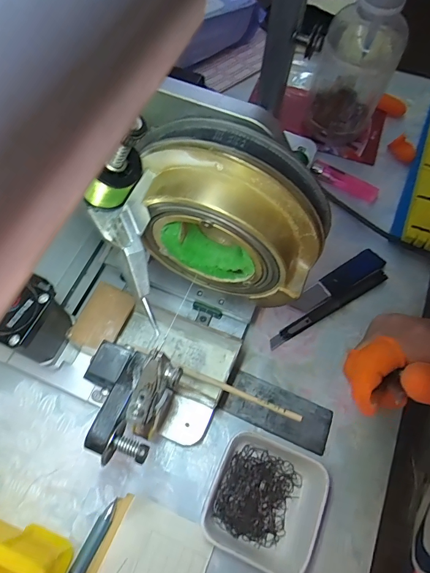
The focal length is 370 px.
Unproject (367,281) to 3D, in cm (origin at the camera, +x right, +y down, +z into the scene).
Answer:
(15.2, -0.5, 36.9)

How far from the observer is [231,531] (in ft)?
0.914

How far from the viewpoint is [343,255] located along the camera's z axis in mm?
386

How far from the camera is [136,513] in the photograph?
284mm

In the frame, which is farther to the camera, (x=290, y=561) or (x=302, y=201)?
(x=290, y=561)

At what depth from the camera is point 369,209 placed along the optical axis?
16.12 inches

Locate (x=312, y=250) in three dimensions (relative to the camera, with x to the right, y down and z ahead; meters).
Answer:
(0.054, -0.020, 0.209)

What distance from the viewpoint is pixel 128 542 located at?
0.896 ft

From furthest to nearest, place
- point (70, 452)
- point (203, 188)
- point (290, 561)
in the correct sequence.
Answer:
point (70, 452) > point (290, 561) > point (203, 188)

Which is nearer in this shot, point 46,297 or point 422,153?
point 46,297

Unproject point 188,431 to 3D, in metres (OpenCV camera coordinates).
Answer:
(-0.021, 0.115, 0.296)

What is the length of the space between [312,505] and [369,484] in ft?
0.168

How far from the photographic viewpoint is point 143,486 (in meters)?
0.295

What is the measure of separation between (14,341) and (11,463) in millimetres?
134

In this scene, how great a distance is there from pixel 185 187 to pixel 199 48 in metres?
0.389

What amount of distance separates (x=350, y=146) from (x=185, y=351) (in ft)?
1.012

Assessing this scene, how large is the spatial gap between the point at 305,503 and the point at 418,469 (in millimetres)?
109

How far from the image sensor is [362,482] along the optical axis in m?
0.302

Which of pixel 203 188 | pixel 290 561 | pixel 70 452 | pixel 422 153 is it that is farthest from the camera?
pixel 422 153

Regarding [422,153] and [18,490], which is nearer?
[18,490]

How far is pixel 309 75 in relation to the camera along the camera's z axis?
493 millimetres

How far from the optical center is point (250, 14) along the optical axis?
468 mm

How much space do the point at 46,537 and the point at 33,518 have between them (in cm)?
2.1
